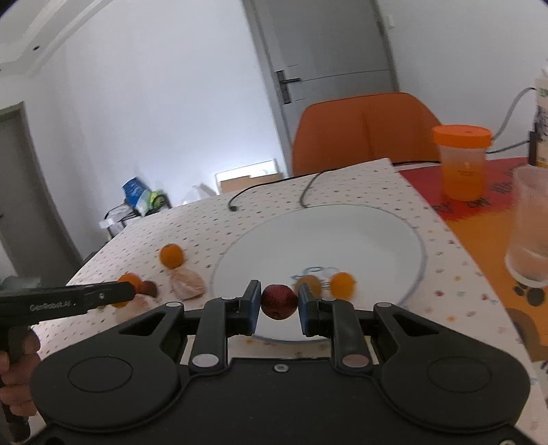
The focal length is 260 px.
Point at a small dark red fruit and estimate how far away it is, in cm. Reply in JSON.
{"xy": [279, 301], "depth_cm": 11.7}
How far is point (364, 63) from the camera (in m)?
1.374
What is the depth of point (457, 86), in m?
0.777
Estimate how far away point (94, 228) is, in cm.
218.7
